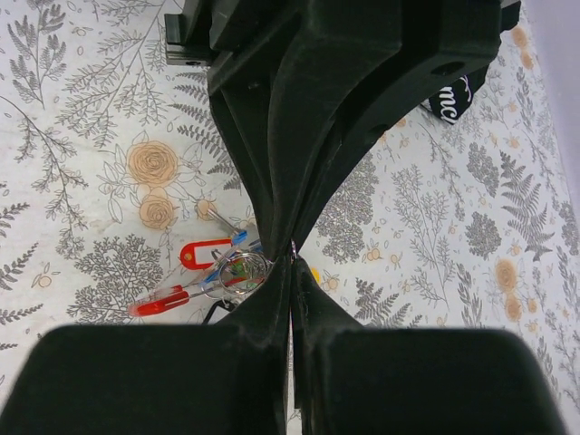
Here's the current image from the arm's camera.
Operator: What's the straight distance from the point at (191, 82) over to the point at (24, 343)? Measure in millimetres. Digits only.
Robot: 239
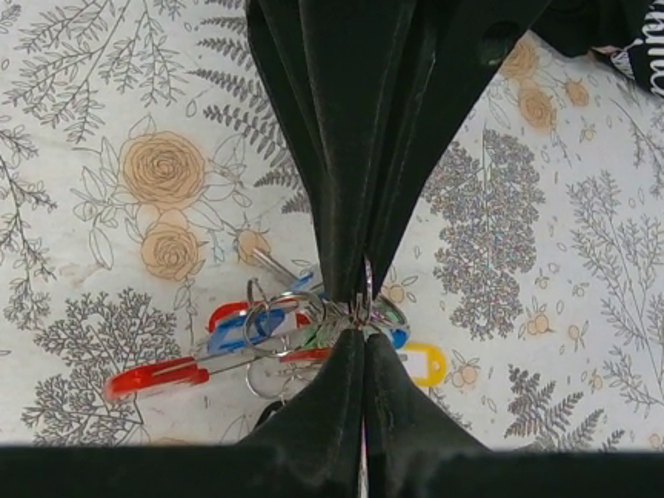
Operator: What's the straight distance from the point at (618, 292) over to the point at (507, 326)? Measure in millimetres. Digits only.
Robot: 90
